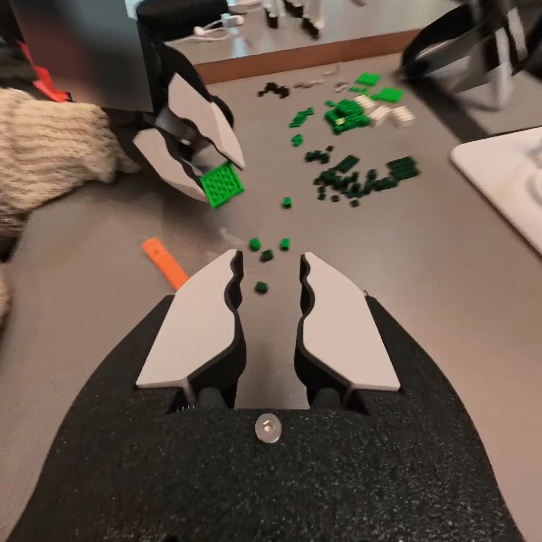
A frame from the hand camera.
Give me the depth of the flat orange brick separator @ (164, 262). I need it in cm. Reply in plain English.
The flat orange brick separator @ (164, 262) has a depth from the camera of 23.6cm.

What's nearer the camera in this picture, the spot at pixel (26, 75) or the grey tabletop @ (381, 264)? Reply in plain English.
Comparing the spot at pixel (26, 75) with the grey tabletop @ (381, 264), the nearer to the camera is the grey tabletop @ (381, 264).

In this photo, does the spot at pixel (439, 147) lie less than 10cm from the point the shot was taken from?
No

distance camera the spot at pixel (109, 318)
I need it in cm. Reply in plain English.
Seen from the camera, the spot at pixel (109, 318) lies at a depth of 21.6cm.

How far does the camera sit from the spot at pixel (524, 336), in cm? Reply in plain English.
The spot at pixel (524, 336) is at a depth of 18.7cm.

